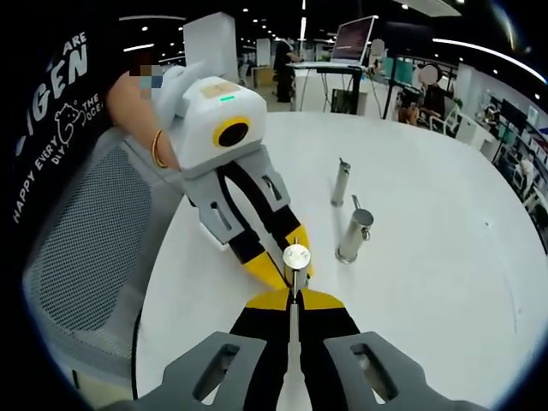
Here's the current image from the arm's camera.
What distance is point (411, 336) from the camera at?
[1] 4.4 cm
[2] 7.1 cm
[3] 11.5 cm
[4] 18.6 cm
[3] 11.5 cm
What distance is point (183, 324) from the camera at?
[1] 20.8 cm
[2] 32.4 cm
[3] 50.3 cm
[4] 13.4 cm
[4] 13.4 cm
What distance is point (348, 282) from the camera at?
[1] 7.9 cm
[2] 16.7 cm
[2] 16.7 cm
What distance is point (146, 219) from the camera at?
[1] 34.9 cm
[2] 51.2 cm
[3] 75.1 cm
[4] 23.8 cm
[4] 23.8 cm
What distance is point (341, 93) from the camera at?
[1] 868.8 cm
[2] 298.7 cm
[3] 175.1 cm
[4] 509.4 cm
[3] 175.1 cm
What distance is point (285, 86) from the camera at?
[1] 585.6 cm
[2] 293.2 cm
[2] 293.2 cm
